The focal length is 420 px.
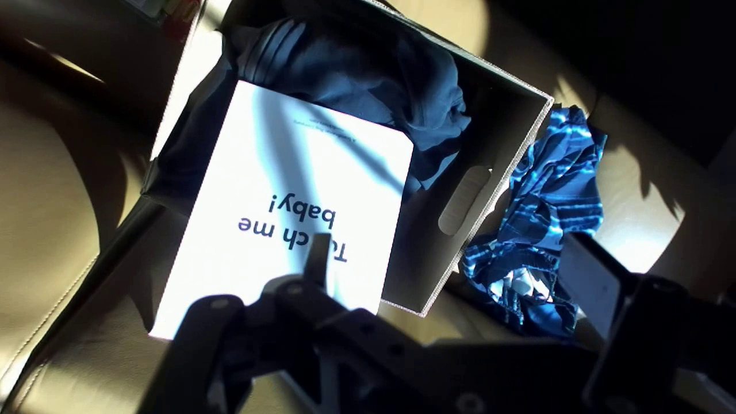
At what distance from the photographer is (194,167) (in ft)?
1.705

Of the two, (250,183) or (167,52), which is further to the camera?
(167,52)

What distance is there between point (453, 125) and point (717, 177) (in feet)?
2.423

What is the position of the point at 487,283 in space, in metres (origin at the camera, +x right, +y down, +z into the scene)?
(0.239, 0.154, 0.868)

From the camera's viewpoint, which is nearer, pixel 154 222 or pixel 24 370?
pixel 24 370

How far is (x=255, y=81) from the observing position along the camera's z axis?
51.3cm

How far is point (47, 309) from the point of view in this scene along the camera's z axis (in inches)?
16.42

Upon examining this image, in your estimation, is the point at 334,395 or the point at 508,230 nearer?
the point at 334,395

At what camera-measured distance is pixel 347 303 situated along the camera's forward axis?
48.5 centimetres

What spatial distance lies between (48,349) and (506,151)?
530 millimetres

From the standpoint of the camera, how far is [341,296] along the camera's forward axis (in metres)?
0.484

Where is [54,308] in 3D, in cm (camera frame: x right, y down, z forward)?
(-31.6, 10.0, 42.1)

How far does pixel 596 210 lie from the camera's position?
834 millimetres

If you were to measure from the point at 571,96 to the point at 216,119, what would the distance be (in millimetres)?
651

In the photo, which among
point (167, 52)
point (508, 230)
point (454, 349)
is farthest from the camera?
point (508, 230)

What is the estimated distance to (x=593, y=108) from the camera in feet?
2.697

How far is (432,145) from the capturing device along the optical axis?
1.769 feet

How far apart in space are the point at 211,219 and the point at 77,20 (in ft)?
1.422

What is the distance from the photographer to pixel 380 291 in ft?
1.641

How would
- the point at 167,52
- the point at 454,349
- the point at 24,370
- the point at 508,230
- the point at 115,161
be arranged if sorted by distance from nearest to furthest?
the point at 454,349, the point at 24,370, the point at 115,161, the point at 167,52, the point at 508,230

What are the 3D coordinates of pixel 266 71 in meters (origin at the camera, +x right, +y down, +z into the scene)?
(-0.124, -0.163, 0.502)

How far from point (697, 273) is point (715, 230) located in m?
0.101

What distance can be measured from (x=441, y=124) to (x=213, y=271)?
0.313 m
